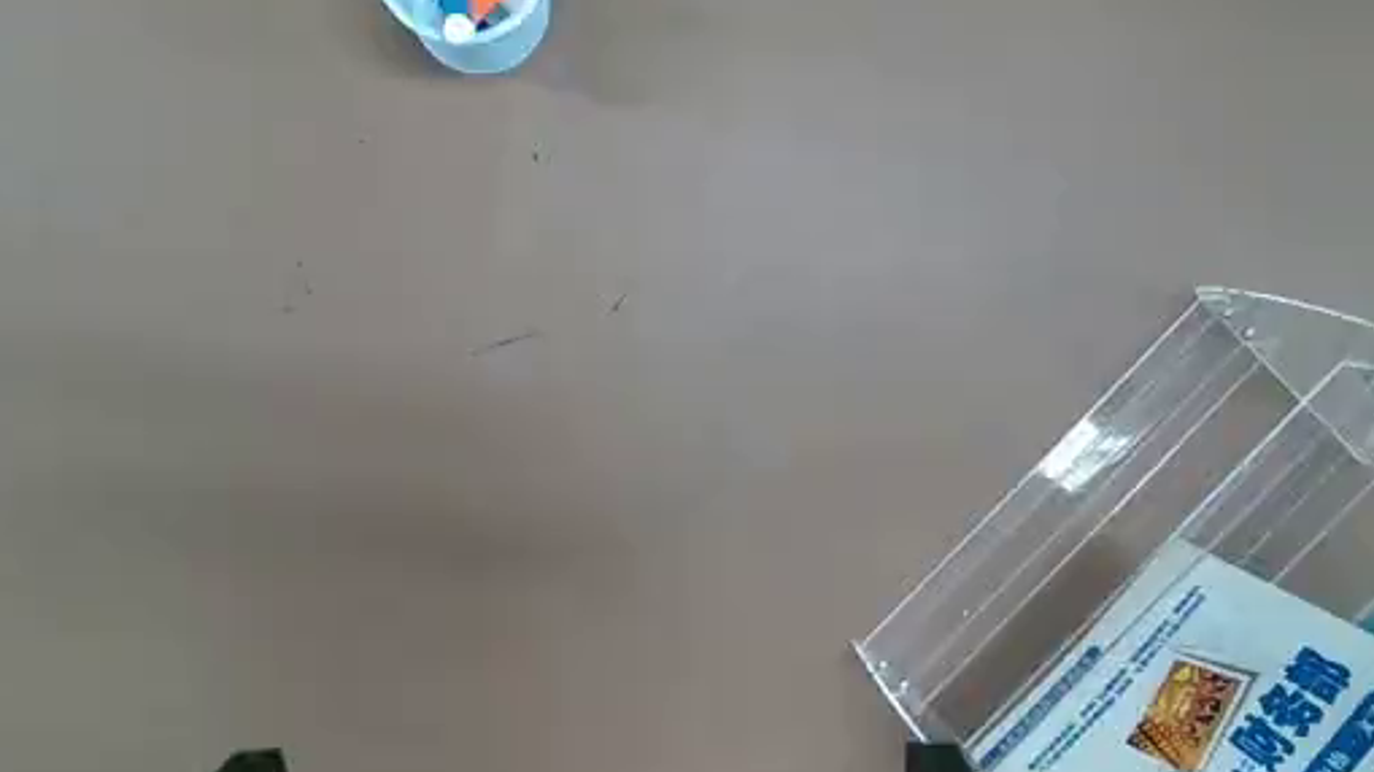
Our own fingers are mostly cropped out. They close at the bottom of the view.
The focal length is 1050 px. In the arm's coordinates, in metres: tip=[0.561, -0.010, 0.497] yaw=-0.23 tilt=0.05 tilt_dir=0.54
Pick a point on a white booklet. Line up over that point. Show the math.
White booklet: at (1234, 751)
Where the gripper would land: (626, 409)
Gap right in the picture ≈ 0.276 m
Gap up in the picture ≈ -0.141 m
Picture right, in the arm's axes = (cos(yaw), sin(yaw)) = (cos(-0.23), sin(-0.23)) = (0.974, -0.228)
Picture up, in the arm's axes = (-sin(yaw), cos(yaw)) = (0.228, 0.974)
Move = gap right · picture right + gap up · picture up = 0.276 · (0.974, -0.228) + (-0.141) · (0.228, 0.974) = (0.237, -0.200) m
New position = tip + move = (0.561, -0.010) + (0.237, -0.200) = (0.798, -0.210) m
Distance to move = √(0.237² + (-0.200)²) = 0.310 m
Lined up already (within 0.02 m)? 0.310 ≥ 0.02, so no
